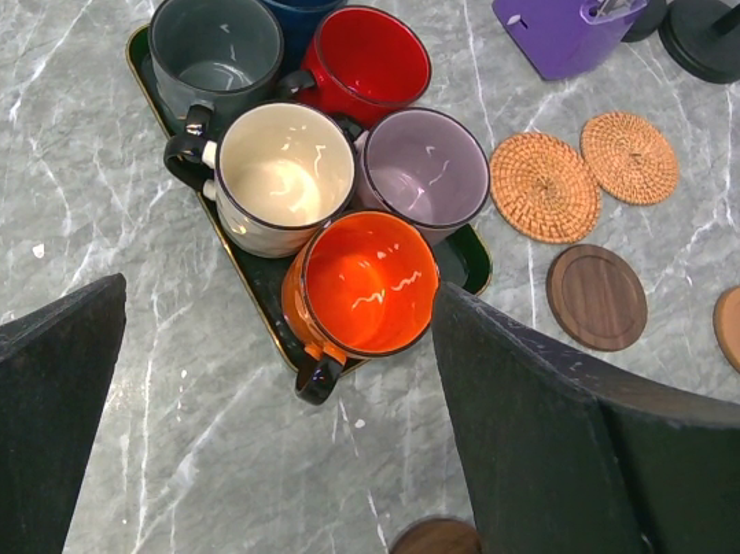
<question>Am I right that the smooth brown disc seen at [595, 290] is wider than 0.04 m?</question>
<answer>Yes</answer>
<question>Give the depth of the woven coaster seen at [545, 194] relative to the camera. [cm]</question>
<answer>46.9 cm</answer>
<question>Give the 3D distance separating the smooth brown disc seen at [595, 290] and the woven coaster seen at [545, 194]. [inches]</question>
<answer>3.6 in</answer>
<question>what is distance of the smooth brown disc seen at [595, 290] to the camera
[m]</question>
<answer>0.442 m</answer>
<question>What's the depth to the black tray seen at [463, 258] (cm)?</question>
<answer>43.1 cm</answer>
